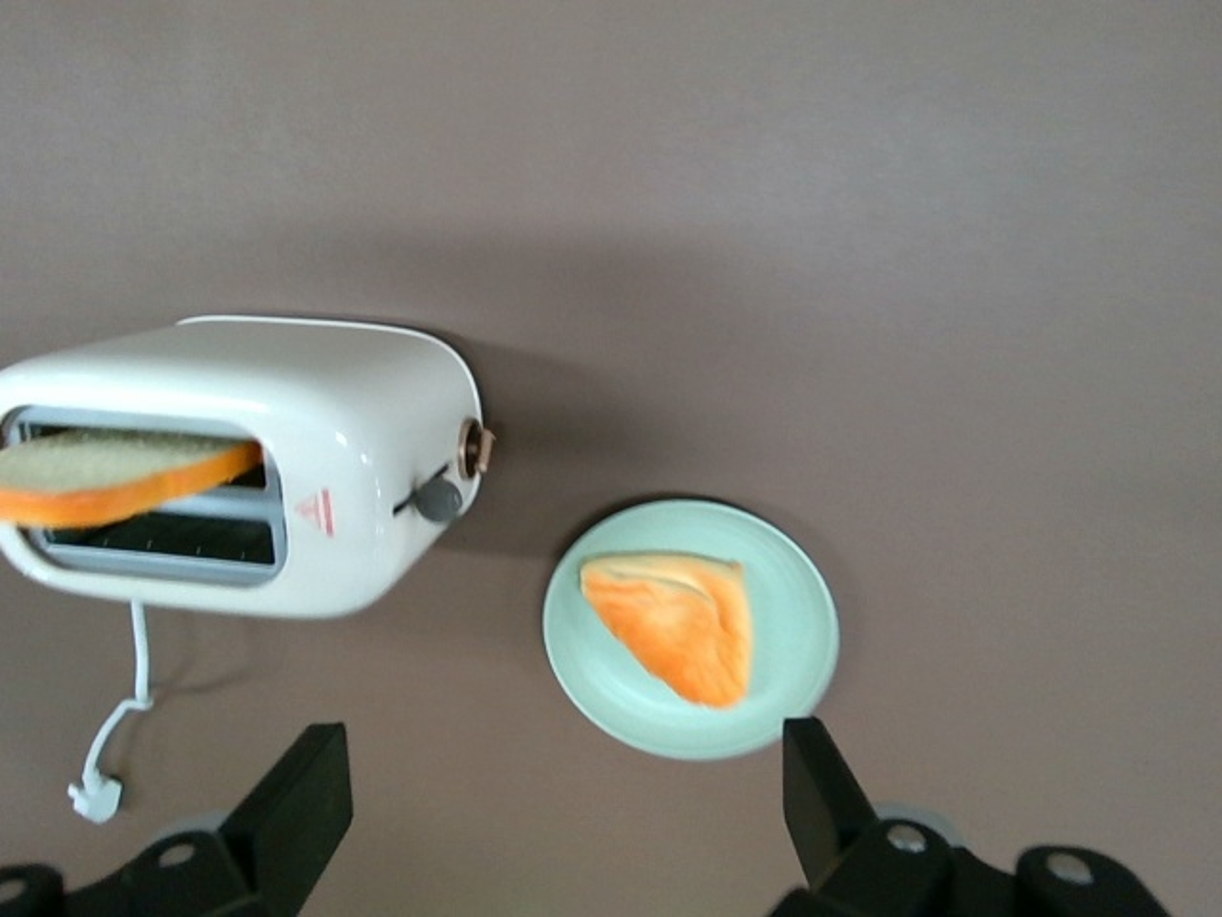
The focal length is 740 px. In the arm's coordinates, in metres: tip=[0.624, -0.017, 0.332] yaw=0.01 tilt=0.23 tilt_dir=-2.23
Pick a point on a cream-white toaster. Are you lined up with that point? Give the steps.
Cream-white toaster: at (361, 459)
Where the gripper would land: (679, 384)
Offset right in the picture ~ -0.137 m
Offset up in the picture ~ -0.003 m
Picture right, in the arm's axes = (cos(yaw), sin(yaw)) = (cos(0.01), sin(0.01)) = (1.000, 0.010)
Picture up, in the arm's axes = (-sin(yaw), cos(yaw)) = (-0.010, 1.000)
Move = offset right * picture right + offset up * picture up = -0.137 * (1.000, 0.010) + (-0.003) * (-0.010, 1.000) = (-0.137, -0.004) m
New position = tip + move = (0.624, -0.017) + (-0.137, -0.004) = (0.487, -0.021) m
Distance to move = sqrt((-0.137)**2 + (-0.004)**2) = 0.137 m
Lined up (within 0.02 m)? 0.137 >= 0.02, so no
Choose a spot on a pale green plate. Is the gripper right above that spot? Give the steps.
Pale green plate: at (795, 671)
Where the gripper would land: (679, 384)
Offset right in the picture ~ 0.081 m
Offset up in the picture ~ -0.201 m
Picture right, in the arm's axes = (cos(yaw), sin(yaw)) = (cos(0.01), sin(0.01)) = (1.000, 0.010)
Picture up, in the arm's axes = (-sin(yaw), cos(yaw)) = (-0.010, 1.000)
Move = offset right * picture right + offset up * picture up = 0.081 * (1.000, 0.010) + (-0.201) * (-0.010, 1.000) = (0.083, -0.200) m
New position = tip + move = (0.624, -0.017) + (0.083, -0.200) = (0.707, -0.217) m
Distance to move = sqrt(0.083**2 + (-0.200)**2) = 0.217 m
Lined up (within 0.02 m)? 0.217 >= 0.02, so no
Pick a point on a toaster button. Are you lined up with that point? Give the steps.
Toaster button: at (438, 503)
Where the gripper would land: (679, 384)
Offset right in the picture ~ -0.112 m
Offset up in the picture ~ -0.033 m
Picture right, in the arm's axes = (cos(yaw), sin(yaw)) = (cos(0.01), sin(0.01)) = (1.000, 0.010)
Picture up, in the arm's axes = (-sin(yaw), cos(yaw)) = (-0.010, 1.000)
Move = offset right * picture right + offset up * picture up = -0.112 * (1.000, 0.010) + (-0.033) * (-0.010, 1.000) = (-0.112, -0.034) m
New position = tip + move = (0.624, -0.017) + (-0.112, -0.034) = (0.512, -0.051) m
Distance to move = sqrt((-0.112)**2 + (-0.034)**2) = 0.117 m
Lined up (within 0.02 m)? 0.117 >= 0.02, so no
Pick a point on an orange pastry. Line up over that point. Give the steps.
Orange pastry: at (678, 621)
Where the gripper would land: (679, 384)
Offset right in the picture ~ 0.003 m
Offset up in the picture ~ -0.144 m
Picture right, in the arm's axes = (cos(yaw), sin(yaw)) = (cos(0.01), sin(0.01)) = (1.000, 0.010)
Picture up, in the arm's axes = (-sin(yaw), cos(yaw)) = (-0.010, 1.000)
Move = offset right * picture right + offset up * picture up = 0.003 * (1.000, 0.010) + (-0.144) * (-0.010, 1.000) = (0.004, -0.144) m
New position = tip + move = (0.624, -0.017) + (0.004, -0.144) = (0.628, -0.161) m
Distance to move = sqrt(0.004**2 + (-0.144)**2) = 0.144 m
Already lined up (within 0.02 m)? 0.144 >= 0.02, so no
